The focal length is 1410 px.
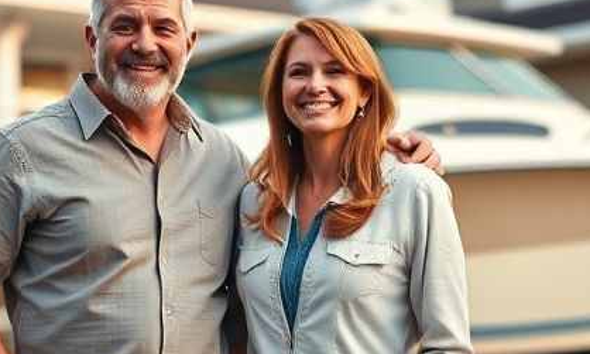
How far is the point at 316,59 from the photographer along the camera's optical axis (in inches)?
117

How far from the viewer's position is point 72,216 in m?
2.77

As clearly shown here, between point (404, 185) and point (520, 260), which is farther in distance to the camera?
point (520, 260)

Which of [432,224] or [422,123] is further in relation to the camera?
[422,123]

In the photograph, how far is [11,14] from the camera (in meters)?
12.9

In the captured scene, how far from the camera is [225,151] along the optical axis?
311 centimetres

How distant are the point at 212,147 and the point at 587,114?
5.34 metres

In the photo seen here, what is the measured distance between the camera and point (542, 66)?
43.9ft

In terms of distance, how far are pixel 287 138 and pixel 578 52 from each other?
10231mm

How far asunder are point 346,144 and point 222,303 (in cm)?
43

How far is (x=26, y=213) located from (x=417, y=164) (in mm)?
849

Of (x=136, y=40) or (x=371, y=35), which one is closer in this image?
(x=136, y=40)

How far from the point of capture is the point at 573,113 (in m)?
7.86

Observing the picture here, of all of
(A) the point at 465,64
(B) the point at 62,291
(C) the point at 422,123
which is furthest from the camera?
(A) the point at 465,64

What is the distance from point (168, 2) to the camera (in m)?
2.88

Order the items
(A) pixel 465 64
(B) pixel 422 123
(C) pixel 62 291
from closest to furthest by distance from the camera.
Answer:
(C) pixel 62 291 < (B) pixel 422 123 < (A) pixel 465 64

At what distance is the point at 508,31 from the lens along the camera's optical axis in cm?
838

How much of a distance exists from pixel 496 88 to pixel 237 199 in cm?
479

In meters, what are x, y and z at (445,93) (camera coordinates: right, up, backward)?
(0.78, 0.43, -7.30)

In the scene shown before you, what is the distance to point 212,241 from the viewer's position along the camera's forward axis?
2960 millimetres

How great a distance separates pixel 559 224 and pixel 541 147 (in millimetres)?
405

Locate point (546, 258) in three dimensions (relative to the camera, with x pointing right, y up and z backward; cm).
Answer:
(119, -39, -675)

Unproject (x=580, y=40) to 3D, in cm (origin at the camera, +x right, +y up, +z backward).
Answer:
(254, 122, -1261)
